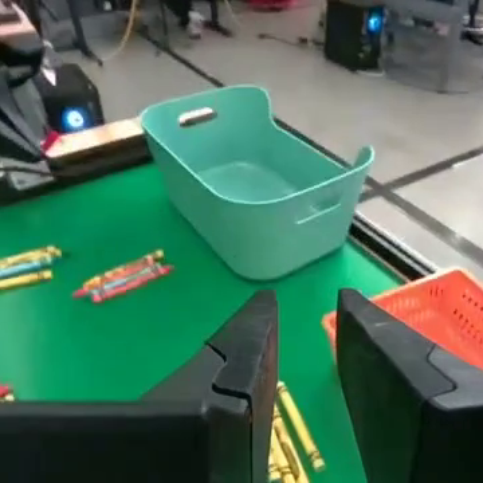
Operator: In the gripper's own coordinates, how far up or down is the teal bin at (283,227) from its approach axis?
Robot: 82 mm down
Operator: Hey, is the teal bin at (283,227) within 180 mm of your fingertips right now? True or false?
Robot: false
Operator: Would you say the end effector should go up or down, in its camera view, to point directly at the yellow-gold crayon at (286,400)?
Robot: down
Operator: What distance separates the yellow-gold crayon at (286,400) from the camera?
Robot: 360 mm
